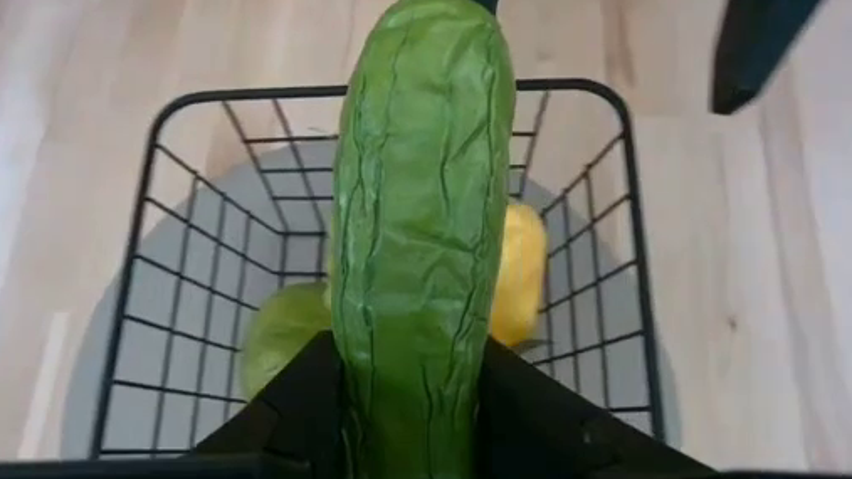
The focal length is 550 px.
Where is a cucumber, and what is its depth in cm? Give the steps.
Position in the image: (427, 116)
Edge pixels: (333, 274), (492, 284)
Size in pixels = √((492 - 333)² + (284 - 274)²) = 159 px
True size ≈ 2.5 cm
Distance = focal length × true size / size in pixels = 550 × 2.5 / 159 = 8.6 cm
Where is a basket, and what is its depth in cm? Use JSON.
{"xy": [229, 226], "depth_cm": 41.0}
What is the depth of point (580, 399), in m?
0.074
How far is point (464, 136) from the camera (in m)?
0.079
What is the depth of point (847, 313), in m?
0.341
